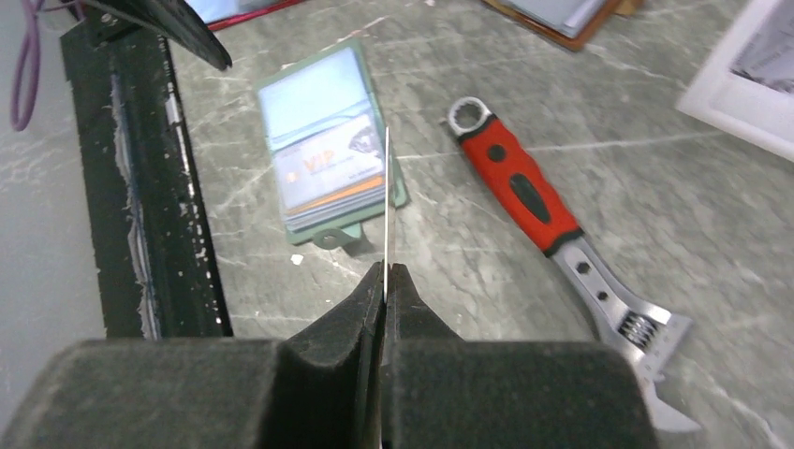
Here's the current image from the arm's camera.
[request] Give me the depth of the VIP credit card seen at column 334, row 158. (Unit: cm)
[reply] It's 32.2cm away.
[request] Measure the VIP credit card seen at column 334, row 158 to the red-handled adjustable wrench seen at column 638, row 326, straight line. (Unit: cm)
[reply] Looks like 24.1cm.
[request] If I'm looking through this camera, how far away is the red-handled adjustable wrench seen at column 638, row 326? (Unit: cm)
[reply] The camera is 24.5cm from the red-handled adjustable wrench seen at column 638, row 326.
